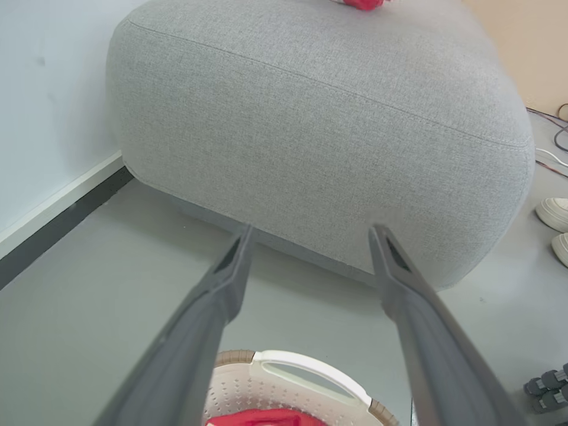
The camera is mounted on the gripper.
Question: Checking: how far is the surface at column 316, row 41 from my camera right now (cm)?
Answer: Its depth is about 30.7 cm.

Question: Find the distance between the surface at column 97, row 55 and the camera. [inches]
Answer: The camera is 16.6 in from the surface at column 97, row 55.

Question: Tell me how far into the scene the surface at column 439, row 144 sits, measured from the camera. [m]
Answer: Estimated at 0.270 m.

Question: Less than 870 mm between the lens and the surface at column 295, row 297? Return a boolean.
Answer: true

